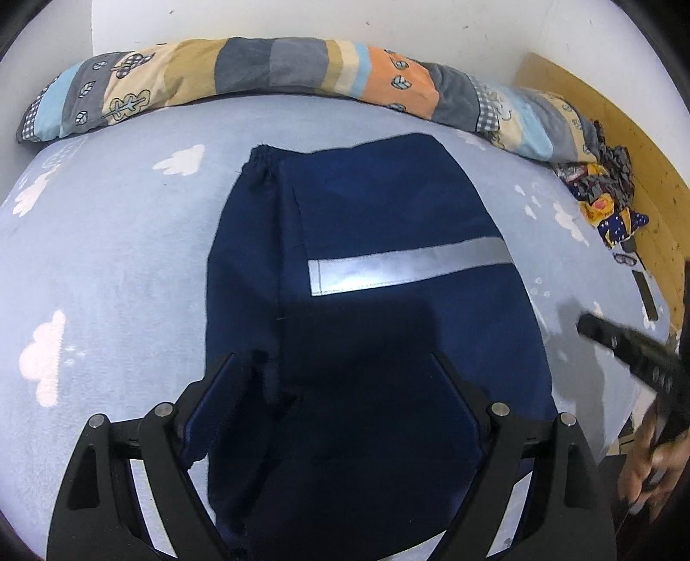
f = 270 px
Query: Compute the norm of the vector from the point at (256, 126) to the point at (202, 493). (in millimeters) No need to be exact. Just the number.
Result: 460
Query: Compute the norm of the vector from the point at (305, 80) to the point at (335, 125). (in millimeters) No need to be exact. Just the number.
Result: 150
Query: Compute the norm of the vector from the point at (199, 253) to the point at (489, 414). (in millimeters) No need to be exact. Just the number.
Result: 232
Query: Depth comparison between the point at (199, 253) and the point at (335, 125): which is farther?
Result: point at (335, 125)
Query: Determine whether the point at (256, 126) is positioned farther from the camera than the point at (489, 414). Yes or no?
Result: yes
